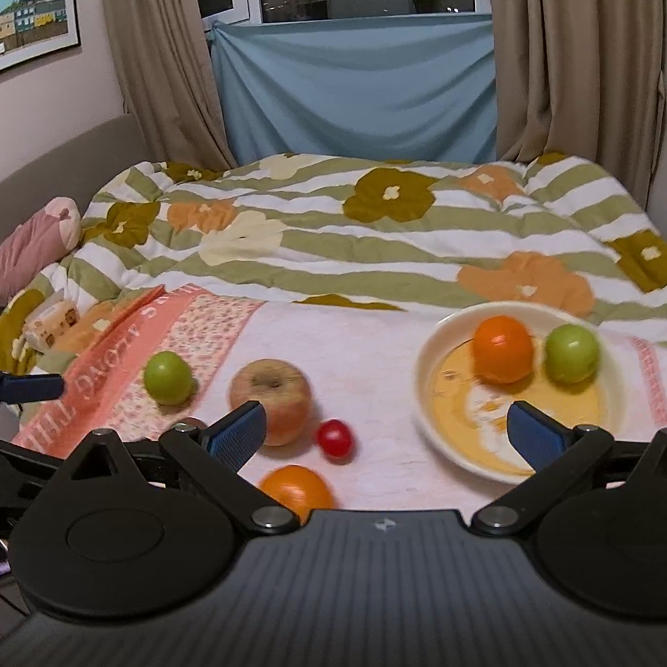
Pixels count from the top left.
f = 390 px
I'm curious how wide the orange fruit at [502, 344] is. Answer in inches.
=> roughly 2.1 in
